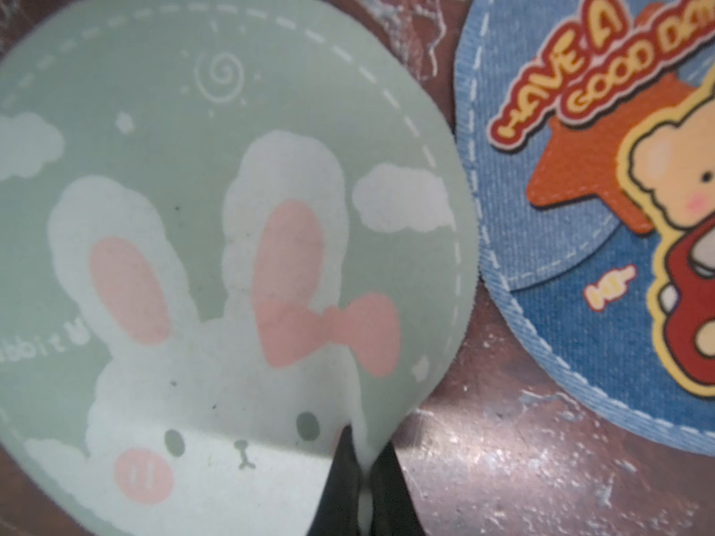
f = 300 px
Quick one: depth of the pale green rabbit coaster at (195, 231)?
[A] 8.8 centimeters [B] 16.6 centimeters
A
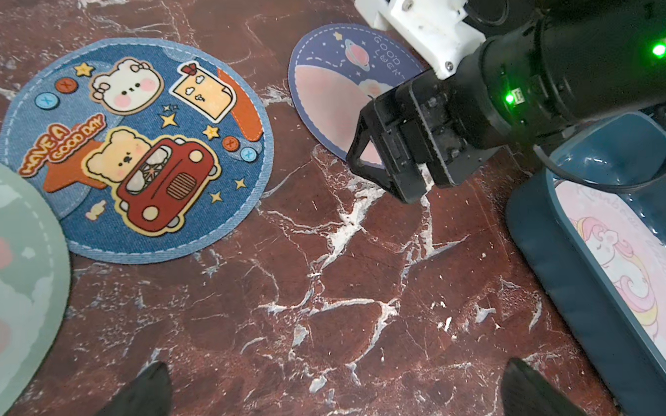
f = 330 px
Quick one: depth of the surface at (396, 314)?
[A] 46.9 centimeters [B] 15.6 centimeters [C] 9.0 centimeters [D] 27.1 centimeters
D
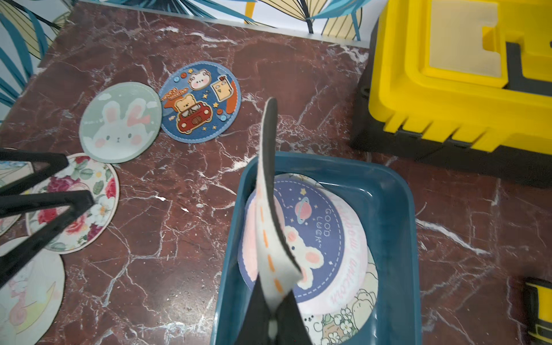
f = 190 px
Quick one: depth of the pink coaster at (350, 269)?
[A] 29.7 centimeters [B] 63.5 centimeters
A
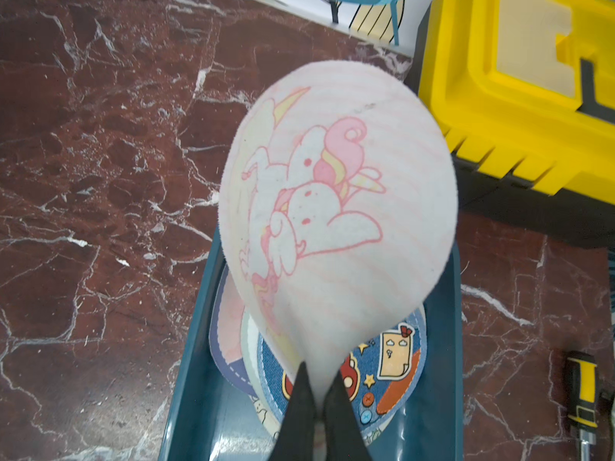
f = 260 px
Quick one: depth of the pink unicorn coaster at (338, 208)?
[A] 10.2 centimeters [B] 6.0 centimeters
A
